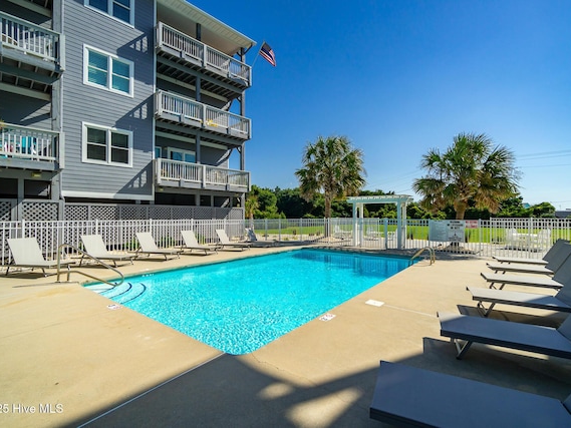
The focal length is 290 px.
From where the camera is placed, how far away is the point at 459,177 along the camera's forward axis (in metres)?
13.9

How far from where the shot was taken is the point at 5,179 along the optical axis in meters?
12.8

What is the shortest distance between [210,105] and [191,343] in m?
18.1

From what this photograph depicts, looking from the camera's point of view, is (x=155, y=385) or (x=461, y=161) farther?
(x=461, y=161)

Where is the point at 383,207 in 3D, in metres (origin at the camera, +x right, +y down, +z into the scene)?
(12.50, -0.76, 36.21)

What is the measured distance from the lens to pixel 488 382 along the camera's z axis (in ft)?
9.23

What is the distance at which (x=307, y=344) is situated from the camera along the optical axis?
3.72m

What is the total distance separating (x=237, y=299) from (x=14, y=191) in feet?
41.1

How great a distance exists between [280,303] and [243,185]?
12.5 m

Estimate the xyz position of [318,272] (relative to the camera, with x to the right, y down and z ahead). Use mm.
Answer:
(1303, 2277, 11235)

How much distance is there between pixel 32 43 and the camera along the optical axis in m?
11.6

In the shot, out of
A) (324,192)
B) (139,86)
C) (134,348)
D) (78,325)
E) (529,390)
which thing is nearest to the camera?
(529,390)

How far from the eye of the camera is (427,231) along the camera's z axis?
14.4 meters

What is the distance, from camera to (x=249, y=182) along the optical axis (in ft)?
62.8

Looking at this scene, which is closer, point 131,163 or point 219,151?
point 131,163

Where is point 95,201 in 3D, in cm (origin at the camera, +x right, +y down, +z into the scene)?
(-964, -61, 1492)

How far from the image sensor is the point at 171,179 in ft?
51.5

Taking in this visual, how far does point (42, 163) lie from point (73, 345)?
10291mm

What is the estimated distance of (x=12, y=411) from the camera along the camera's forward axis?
8.06ft

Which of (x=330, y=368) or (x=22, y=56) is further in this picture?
(x=22, y=56)

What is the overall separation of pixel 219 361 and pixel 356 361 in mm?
1554

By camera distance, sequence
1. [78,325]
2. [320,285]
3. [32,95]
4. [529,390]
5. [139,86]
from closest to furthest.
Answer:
1. [529,390]
2. [78,325]
3. [320,285]
4. [32,95]
5. [139,86]

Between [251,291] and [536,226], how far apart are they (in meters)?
12.6
